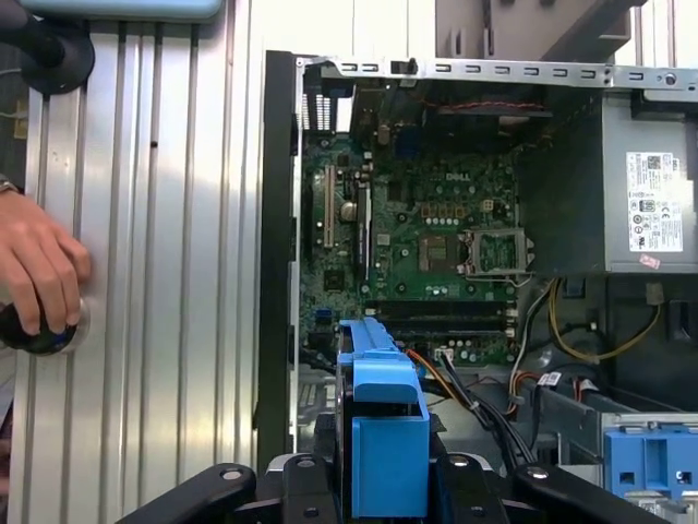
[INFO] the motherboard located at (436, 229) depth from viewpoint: 467 mm
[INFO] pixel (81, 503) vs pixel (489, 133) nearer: Pixel (489, 133)
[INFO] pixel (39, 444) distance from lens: 452 mm
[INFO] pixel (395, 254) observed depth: 463 mm
